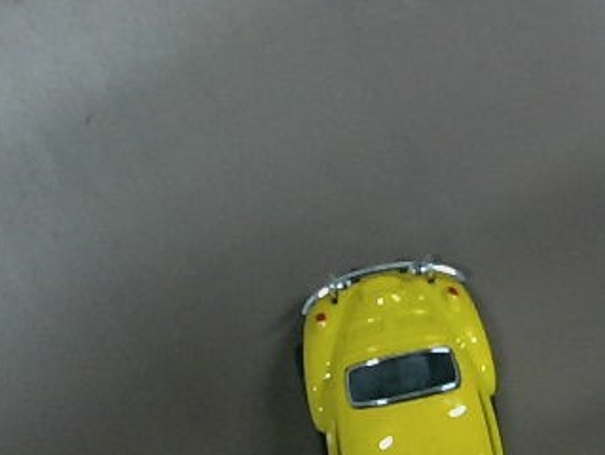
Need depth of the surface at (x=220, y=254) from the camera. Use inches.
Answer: 8.1 inches.
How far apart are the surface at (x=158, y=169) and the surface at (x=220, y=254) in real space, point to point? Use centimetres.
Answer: 2.4 centimetres.
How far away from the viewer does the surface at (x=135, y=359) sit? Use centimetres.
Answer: 21.1 centimetres.
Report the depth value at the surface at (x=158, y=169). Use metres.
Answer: 0.205 metres.
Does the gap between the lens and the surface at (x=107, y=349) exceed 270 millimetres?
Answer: Nope.
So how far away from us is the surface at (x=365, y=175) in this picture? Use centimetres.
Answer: 20.2 centimetres.
